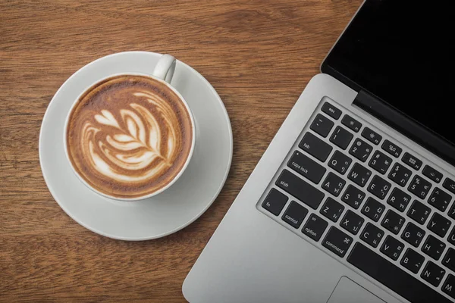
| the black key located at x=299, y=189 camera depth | 23.0 inches |
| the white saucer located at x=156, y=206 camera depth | 23.5 inches |
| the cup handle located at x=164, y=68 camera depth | 22.4 inches |
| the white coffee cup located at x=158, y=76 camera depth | 22.4 inches |
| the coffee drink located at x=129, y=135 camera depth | 22.4 inches |
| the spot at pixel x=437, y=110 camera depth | 22.8 inches |
